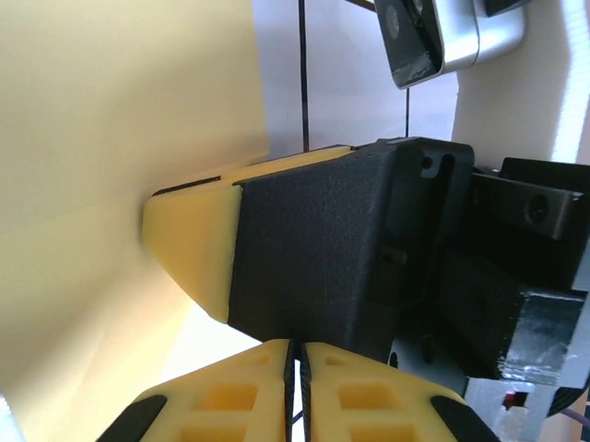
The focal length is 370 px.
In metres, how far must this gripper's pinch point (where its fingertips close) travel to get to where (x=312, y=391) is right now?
0.028

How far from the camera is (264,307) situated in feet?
0.291

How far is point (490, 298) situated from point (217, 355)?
3.99 inches

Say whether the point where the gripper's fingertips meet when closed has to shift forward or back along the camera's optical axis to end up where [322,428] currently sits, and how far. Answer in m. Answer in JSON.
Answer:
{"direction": "back", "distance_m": 0.039}

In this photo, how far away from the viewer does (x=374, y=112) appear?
20.0cm

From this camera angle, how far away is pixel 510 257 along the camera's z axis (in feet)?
0.275

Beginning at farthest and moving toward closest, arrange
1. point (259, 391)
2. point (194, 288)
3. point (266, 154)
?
point (266, 154)
point (194, 288)
point (259, 391)

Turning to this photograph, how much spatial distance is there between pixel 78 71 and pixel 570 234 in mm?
117

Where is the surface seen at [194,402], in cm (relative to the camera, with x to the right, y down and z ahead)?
(-1.7, 3.1, 6.3)

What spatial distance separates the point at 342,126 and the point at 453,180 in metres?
0.099

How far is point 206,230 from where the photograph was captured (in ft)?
0.289

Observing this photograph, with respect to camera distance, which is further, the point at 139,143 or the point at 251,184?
the point at 139,143

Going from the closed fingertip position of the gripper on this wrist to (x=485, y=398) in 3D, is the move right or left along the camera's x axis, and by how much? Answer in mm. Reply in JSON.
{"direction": "right", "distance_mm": 38}

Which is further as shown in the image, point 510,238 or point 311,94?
point 311,94

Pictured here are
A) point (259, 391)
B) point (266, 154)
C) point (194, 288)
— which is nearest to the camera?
point (259, 391)

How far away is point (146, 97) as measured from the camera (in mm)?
105

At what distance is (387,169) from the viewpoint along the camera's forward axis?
0.263 feet

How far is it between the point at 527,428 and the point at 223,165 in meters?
0.112

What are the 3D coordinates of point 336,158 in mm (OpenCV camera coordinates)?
(10, -15, 85)

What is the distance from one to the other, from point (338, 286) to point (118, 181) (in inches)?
2.68

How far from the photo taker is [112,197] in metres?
0.102

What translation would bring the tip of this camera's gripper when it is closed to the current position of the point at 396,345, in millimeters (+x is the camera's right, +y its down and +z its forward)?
(28, 0, 9)

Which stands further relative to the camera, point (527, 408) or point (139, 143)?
point (139, 143)

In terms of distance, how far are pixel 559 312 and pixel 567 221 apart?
0.017 metres

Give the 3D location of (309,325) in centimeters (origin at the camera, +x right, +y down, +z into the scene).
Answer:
(0.4, 2.5, 8.9)

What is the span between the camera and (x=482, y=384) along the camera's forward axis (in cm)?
7.3

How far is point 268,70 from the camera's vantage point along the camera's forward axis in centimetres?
13.9
